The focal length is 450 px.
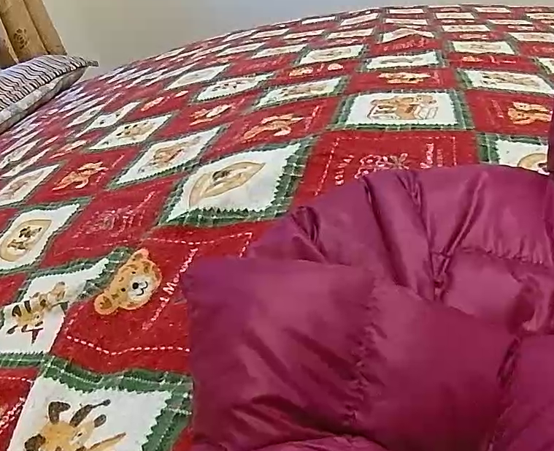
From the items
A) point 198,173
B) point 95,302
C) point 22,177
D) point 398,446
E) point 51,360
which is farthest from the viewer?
point 22,177

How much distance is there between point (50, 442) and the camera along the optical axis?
0.144 m

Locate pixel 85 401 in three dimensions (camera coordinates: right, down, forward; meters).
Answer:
(-0.078, 0.066, 0.159)

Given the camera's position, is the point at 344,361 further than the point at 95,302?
No

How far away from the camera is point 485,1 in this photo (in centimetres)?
167.2

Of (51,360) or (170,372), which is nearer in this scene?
(170,372)

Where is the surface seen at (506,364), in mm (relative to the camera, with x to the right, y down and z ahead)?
(63, 35, 107)

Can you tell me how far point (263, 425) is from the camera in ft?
0.330

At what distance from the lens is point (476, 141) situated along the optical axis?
0.837 feet

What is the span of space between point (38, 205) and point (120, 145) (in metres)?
0.110

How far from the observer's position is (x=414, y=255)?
5.19 inches

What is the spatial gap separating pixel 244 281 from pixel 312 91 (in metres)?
0.328

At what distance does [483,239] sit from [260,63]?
0.540 m

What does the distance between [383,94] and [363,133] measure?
0.090 metres

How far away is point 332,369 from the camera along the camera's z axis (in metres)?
0.107

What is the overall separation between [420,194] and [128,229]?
191 millimetres

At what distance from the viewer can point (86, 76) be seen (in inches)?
55.93

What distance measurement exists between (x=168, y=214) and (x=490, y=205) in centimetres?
19.0

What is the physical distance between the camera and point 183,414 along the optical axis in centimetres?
14.0

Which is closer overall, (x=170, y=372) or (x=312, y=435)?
(x=312, y=435)

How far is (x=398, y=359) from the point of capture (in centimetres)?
10.6

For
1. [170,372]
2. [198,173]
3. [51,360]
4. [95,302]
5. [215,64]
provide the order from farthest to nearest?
1. [215,64]
2. [198,173]
3. [95,302]
4. [51,360]
5. [170,372]

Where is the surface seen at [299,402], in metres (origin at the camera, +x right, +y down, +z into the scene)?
(0.005, 0.042, 0.102)
